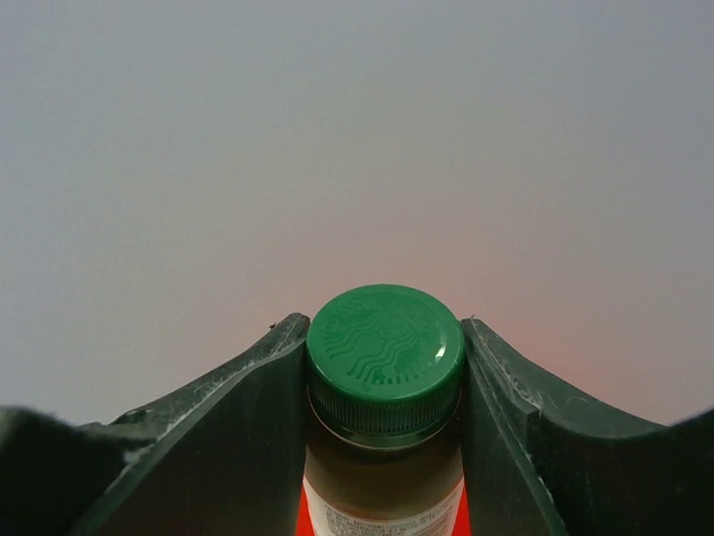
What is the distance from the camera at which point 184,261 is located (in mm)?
465

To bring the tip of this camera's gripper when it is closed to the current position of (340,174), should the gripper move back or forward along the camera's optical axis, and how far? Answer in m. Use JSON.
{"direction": "forward", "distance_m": 0.269}

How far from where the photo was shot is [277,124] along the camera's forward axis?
0.405m

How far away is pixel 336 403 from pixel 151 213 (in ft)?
1.278

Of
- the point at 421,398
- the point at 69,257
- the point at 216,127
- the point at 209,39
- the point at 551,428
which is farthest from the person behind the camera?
the point at 69,257

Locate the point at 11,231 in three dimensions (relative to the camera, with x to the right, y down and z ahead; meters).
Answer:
(-0.315, -0.033, 0.465)

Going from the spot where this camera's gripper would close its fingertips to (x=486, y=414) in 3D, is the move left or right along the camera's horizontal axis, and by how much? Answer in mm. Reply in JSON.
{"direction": "right", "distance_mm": 18}

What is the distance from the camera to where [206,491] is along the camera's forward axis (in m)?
0.067

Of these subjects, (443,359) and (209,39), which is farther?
(209,39)

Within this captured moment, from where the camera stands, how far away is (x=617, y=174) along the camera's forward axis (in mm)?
386

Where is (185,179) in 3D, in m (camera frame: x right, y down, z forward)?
(-0.148, -0.077, 0.432)

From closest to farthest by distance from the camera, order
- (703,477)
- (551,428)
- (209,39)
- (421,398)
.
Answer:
(703,477), (551,428), (421,398), (209,39)

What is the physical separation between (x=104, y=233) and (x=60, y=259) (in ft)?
0.178

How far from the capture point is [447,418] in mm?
115

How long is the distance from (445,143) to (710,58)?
8.24 inches

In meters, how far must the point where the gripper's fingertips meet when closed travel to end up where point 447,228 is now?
0.291

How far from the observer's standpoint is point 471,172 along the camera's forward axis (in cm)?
40.3

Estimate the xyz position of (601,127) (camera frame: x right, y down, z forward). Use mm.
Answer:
(197, -113, 373)

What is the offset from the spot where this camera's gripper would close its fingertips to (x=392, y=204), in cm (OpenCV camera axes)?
(2.3, -7.3, 27.4)

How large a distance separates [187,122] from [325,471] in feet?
1.172

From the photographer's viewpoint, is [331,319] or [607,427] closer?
[607,427]

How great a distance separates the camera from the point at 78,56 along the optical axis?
396mm

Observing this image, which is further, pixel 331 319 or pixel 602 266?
pixel 602 266

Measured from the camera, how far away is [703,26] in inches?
13.27

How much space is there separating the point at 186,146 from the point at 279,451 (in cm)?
36.9

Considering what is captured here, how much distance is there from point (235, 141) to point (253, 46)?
0.251 ft

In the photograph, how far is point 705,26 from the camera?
0.337 meters
